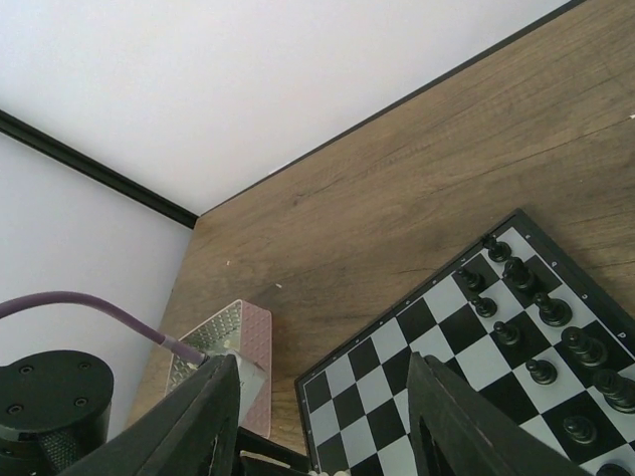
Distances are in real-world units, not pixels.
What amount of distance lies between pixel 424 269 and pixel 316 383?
15.8 cm

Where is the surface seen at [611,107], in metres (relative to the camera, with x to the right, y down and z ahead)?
(0.244, -0.108, 0.322)

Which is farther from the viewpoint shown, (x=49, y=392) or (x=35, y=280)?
(x=35, y=280)

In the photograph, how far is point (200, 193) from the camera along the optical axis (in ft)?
2.88

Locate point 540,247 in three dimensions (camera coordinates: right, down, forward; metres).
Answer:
(0.169, 0.007, 0.296)

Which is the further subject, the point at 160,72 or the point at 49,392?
the point at 160,72

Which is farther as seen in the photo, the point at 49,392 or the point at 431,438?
the point at 49,392

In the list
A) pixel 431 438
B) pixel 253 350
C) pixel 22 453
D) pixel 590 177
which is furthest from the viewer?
pixel 253 350

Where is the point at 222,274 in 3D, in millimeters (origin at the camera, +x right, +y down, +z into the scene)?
(-170, 65, 700)

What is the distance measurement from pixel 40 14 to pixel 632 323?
754 mm

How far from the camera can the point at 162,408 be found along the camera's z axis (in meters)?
0.07

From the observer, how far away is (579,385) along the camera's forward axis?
0.789 ft

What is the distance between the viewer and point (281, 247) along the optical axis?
23.49 inches

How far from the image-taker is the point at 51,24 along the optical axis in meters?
0.56

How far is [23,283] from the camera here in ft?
2.34

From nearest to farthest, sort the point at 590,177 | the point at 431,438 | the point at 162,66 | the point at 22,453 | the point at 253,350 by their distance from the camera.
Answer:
the point at 431,438
the point at 22,453
the point at 590,177
the point at 253,350
the point at 162,66

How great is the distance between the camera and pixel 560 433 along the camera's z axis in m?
0.24

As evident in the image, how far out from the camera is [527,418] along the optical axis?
9.92 inches

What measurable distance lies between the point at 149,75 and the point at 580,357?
0.65 meters

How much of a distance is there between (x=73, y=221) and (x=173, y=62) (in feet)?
1.40

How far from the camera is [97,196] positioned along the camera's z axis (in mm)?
845

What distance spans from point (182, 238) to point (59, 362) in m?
0.77

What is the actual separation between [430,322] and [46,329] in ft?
2.36
